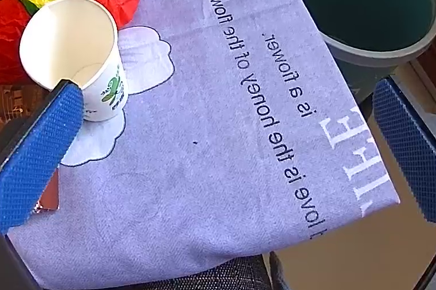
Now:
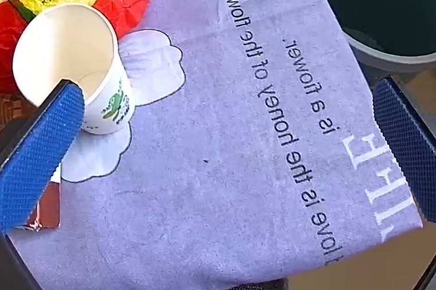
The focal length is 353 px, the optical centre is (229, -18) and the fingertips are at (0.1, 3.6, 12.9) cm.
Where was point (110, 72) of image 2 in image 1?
[109, 59]
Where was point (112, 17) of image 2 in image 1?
[110, 10]
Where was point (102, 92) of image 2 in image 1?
[101, 76]
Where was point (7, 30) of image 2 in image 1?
[11, 23]
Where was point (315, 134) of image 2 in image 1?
[294, 117]
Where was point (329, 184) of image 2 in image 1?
[309, 162]
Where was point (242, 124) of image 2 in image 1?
[227, 109]
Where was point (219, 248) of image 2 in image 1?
[210, 223]
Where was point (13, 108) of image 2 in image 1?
[14, 98]
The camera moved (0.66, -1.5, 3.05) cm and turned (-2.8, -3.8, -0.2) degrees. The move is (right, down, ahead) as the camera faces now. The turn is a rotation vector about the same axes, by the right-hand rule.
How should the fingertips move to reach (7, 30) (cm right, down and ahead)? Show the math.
In image 1: (11, 23)
Lens distortion: significant, but it mostly cancels in the depth
Corrected for the turn = (11, 23) rotated by (2.8, 3.8, 0.2) degrees = (43, 4)
Disparity in x = 43 − 7 = 36 px
Pixels from centre = 43 − 229 = -186 px
Depth = (focal length × move right − pixels from centre × move ahead) / disparity = (353 × 0.66 − (-186) × 3.05) / 36 = (232.98 − (-567.3)) / 36 = 800.28 / 36 = 22.2 cm
Right of the camera ≈ -16.4 cm
Down from the camera ≈ 3.6 cm
From the fingertips = (right, down, depth) − fingertips = (-16.4, 3.6, 22.2) − (0.1, 3.6, 12.9) = (-16.5, 0.0, 9.3) cm
Would closing now pinch that exact spot? no
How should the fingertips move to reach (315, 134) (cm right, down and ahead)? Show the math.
In image 1: (294, 117)
Lens distortion: too large to triangulate
Estimated depth ≈ 23.1 cm
Right of the camera ≈ 6.2 cm
Down from the camera ≈ 11.0 cm
From the fingertips = (right, down, depth) − fingertips = (6.2, 11.0, 23.1) − (0.1, 3.6, 12.9) = (6.1, 7.4, 10.2) cm
Would closing now pinch that exact spot? no
